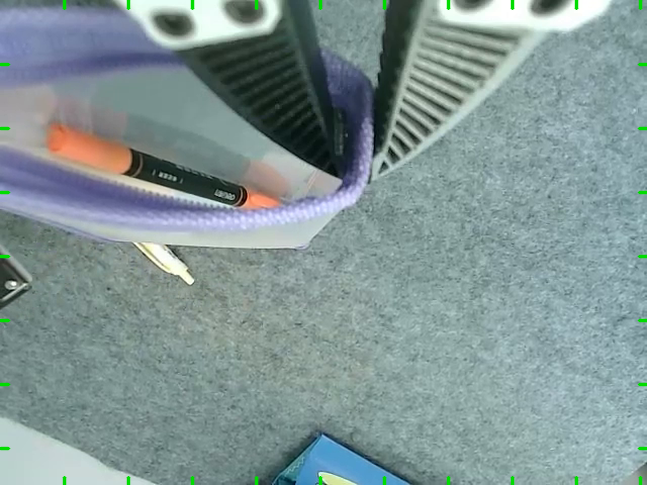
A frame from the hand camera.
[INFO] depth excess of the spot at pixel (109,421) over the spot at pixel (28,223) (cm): 7
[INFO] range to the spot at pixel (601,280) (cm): 31
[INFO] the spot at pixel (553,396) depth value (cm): 35
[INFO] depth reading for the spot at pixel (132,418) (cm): 39
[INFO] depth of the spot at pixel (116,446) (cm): 40
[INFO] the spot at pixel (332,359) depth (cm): 35
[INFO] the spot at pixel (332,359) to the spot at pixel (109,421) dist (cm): 20
